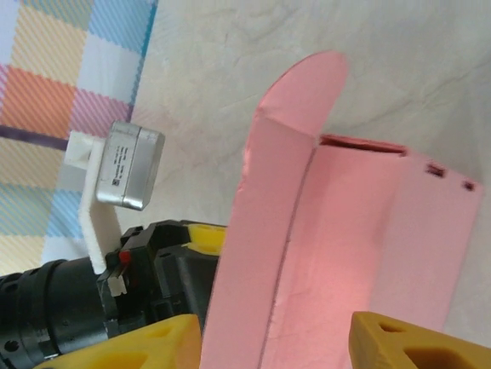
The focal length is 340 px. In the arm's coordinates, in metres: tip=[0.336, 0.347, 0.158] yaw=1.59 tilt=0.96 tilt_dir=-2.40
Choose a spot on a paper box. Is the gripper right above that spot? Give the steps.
Paper box: pixel (340, 281)
Where the gripper would land: (406, 307)
Error right in the image ≈ -0.007 m
Error up in the image ≈ 0.012 m
Image right, in the arm's axes = (cos(yaw), sin(yaw)) = (cos(1.59), sin(1.59)) = (-0.019, 1.000)
Image up, in the arm's axes = (-sin(yaw), cos(yaw)) = (-1.000, -0.019)
Move = error right * image right + error up * image up = -0.007 * (-0.019, 1.000) + 0.012 * (-1.000, -0.019) = (-0.012, -0.007) m
Target = tip + move = (0.336, 0.347) + (-0.012, -0.007) = (0.324, 0.340) m
Distance to move = sqrt((-0.012)^2 + (-0.007)^2) = 0.014 m
Lined up (within 0.02 m)? 0.014 < 0.02, so yes
